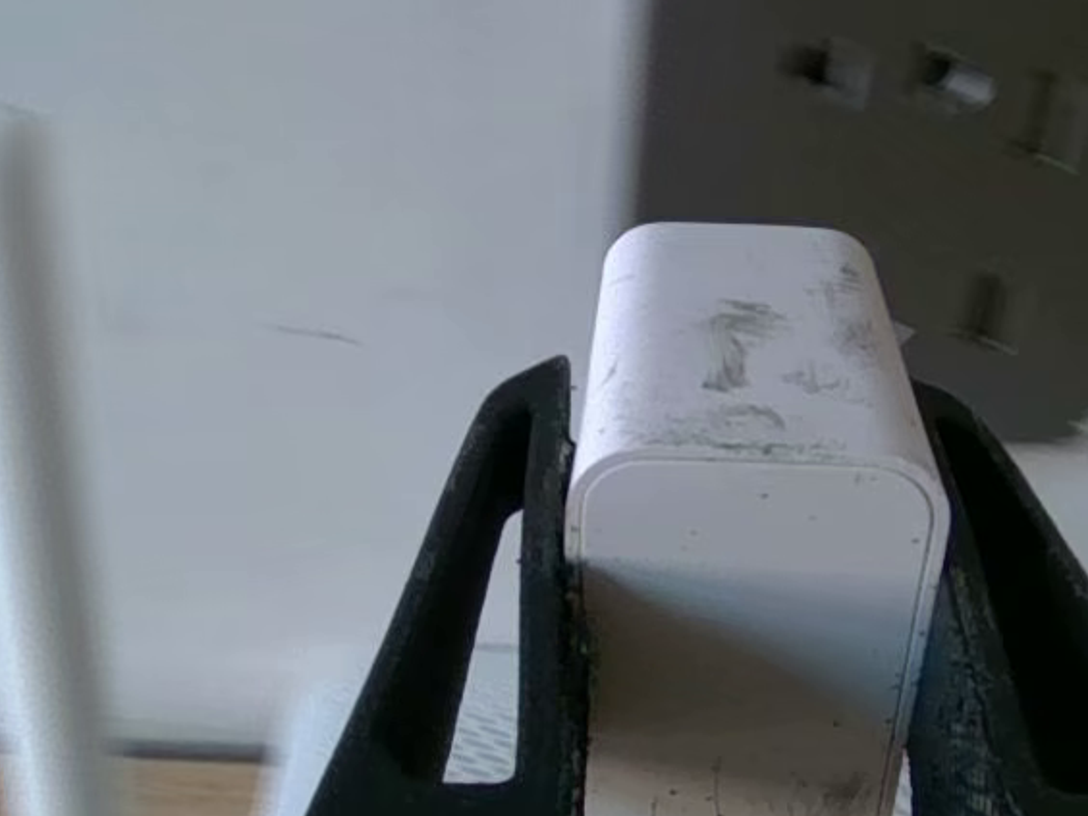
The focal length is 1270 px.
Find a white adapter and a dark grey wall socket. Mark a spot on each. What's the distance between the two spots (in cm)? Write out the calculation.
White adapter: pixel (755, 602), depth ~ 10.0 cm
Dark grey wall socket: pixel (946, 139), depth ~ 18.5 cm
Gap in the image plane ~ 6.9 cm
Depth gap = 18.5 - 10.0 = 8.5 cm
Distance = sqrt(gap in the image plane**2 + depth gap**2) = sqrt(6.9**2 + 8.5**2) = 10.9 cm
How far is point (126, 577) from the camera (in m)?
0.26
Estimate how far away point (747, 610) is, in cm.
10.0
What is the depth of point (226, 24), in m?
0.18
